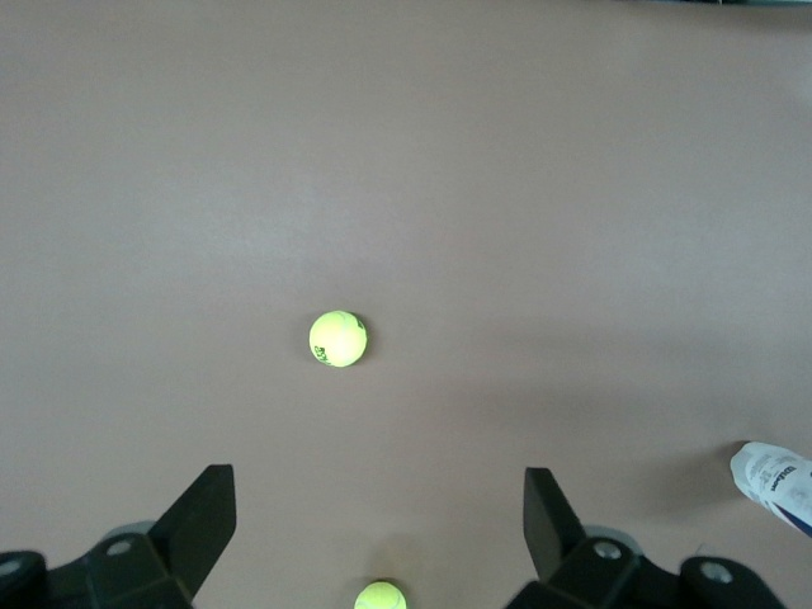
Question: How far left/right must the TCP travel to sit in line with the tennis ball at (338,338)?
Answer: Something like 7.5 cm to the left.

Question: How far away along the pointing direction is the tennis ball at (338,338) from the gripper fingertips?
Answer: 41.3 cm along the approach axis.

